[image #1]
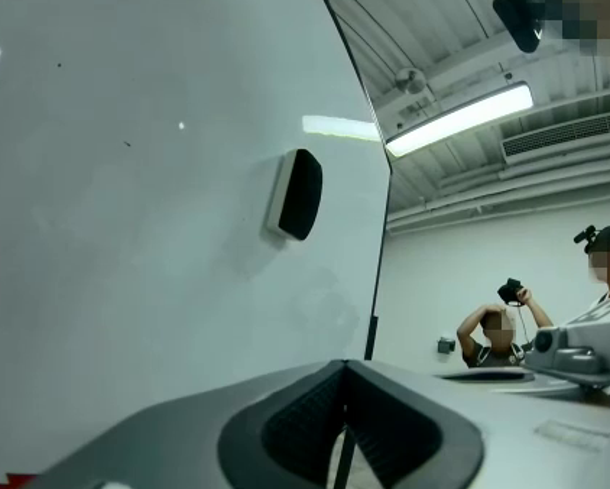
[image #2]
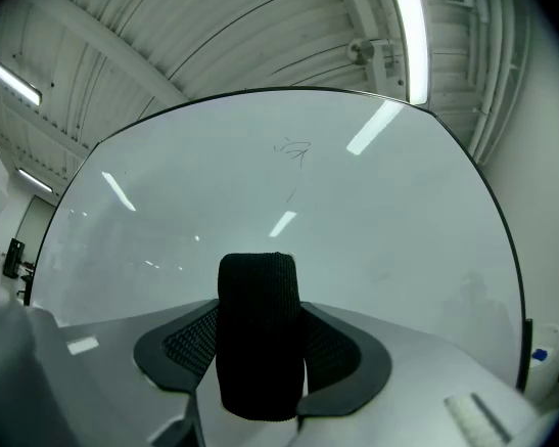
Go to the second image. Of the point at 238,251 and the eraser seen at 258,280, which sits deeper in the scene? The point at 238,251.
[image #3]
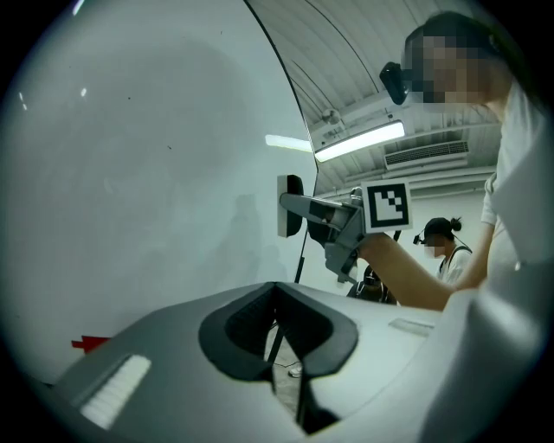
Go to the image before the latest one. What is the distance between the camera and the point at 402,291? About 11.6 cm.
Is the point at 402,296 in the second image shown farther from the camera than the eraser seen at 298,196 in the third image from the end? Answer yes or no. No.
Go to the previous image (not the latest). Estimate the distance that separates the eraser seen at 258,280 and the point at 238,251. About 5.2 cm.
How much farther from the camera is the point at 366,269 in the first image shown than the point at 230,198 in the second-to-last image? 38.6 cm.
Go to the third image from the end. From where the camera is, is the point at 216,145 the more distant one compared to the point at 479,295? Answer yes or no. No.
